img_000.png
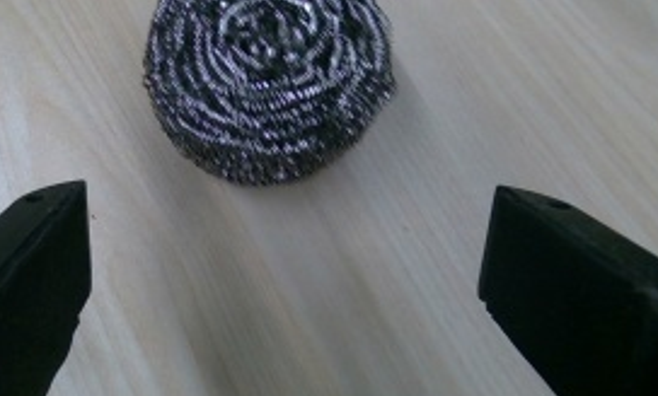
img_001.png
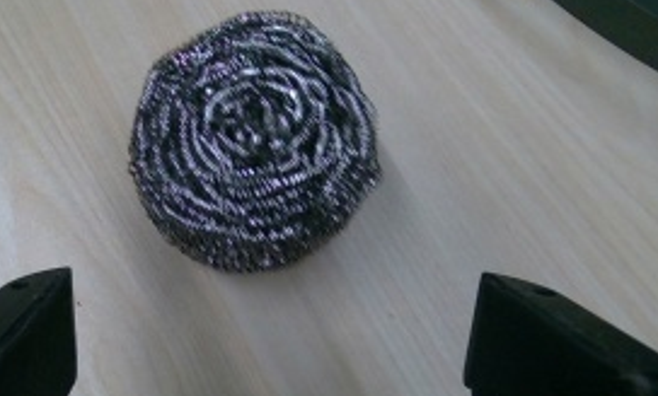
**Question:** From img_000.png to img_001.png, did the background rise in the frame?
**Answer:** No.

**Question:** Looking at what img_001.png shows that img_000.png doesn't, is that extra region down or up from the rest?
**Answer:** Up.

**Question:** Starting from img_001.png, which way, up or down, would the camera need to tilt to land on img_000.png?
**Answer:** Down.

